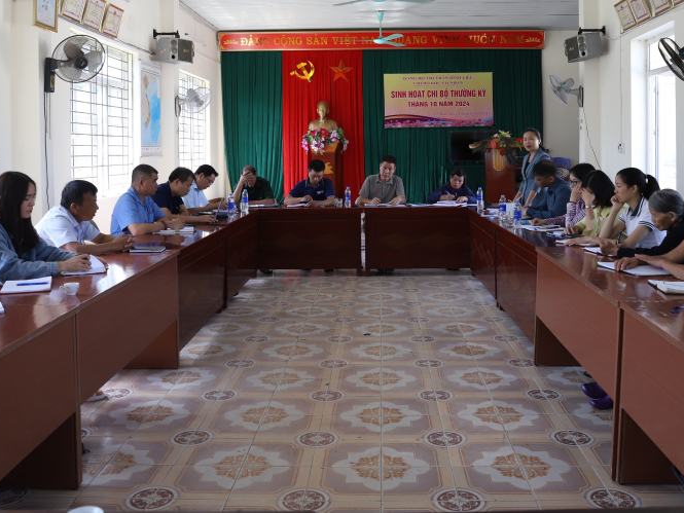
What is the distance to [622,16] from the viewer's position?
6933mm

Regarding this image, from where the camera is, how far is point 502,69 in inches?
440

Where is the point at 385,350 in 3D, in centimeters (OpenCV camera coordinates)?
(26, 56, 436)

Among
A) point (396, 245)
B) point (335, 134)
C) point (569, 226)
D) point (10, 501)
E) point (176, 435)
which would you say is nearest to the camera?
point (10, 501)

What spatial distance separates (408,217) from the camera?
6.84 m

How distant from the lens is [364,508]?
2.35 m

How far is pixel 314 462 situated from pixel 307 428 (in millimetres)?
362

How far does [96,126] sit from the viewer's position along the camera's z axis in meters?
7.32

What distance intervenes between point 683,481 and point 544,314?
149 cm

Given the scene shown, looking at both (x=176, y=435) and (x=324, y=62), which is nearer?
(x=176, y=435)

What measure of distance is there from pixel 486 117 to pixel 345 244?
206 inches

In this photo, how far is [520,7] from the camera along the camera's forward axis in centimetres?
942

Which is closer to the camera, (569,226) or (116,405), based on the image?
(116,405)

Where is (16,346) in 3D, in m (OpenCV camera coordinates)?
(-0.89, 0.25, 2.03)

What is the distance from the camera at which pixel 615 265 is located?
3263 mm

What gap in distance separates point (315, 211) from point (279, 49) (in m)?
5.14

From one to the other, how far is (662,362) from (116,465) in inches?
75.9

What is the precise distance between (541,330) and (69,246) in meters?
2.58

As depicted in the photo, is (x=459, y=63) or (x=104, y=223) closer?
(x=104, y=223)

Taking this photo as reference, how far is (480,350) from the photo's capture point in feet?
14.3

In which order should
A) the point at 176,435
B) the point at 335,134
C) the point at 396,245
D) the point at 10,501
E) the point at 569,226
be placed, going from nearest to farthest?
the point at 10,501
the point at 176,435
the point at 569,226
the point at 396,245
the point at 335,134

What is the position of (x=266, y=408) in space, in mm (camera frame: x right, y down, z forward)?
(-341, 692, 3349)

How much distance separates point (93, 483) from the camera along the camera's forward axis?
2.58m
